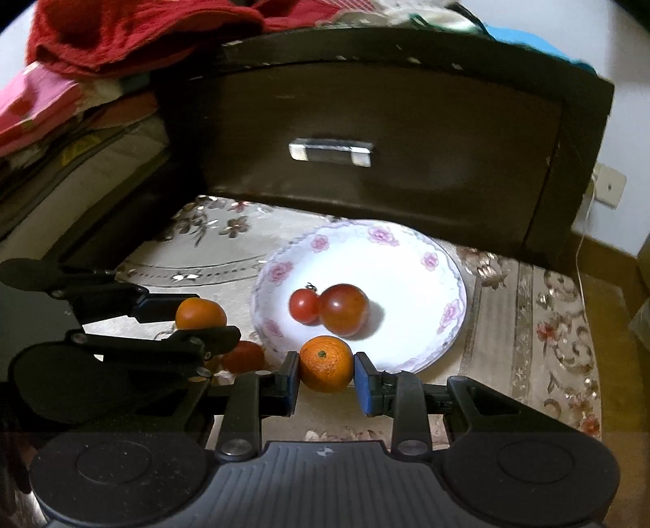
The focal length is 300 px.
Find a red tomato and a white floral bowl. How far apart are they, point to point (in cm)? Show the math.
Red tomato: pixel (303, 301), depth ≈ 24.5 cm
White floral bowl: pixel (411, 283), depth ≈ 27.0 cm
Gap in the image plane ≈ 9.8 cm
Depth gap = 27.0 − 24.5 = 2.5 cm
Total distance = √(gap in the image plane² + depth gap²) = √(9.8² + 2.5²) = 10.1 cm
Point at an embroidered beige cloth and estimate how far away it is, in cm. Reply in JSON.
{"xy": [524, 340], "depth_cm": 22.3}
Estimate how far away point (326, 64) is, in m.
0.228
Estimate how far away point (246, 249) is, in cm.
34.2
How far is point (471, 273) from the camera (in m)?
0.277
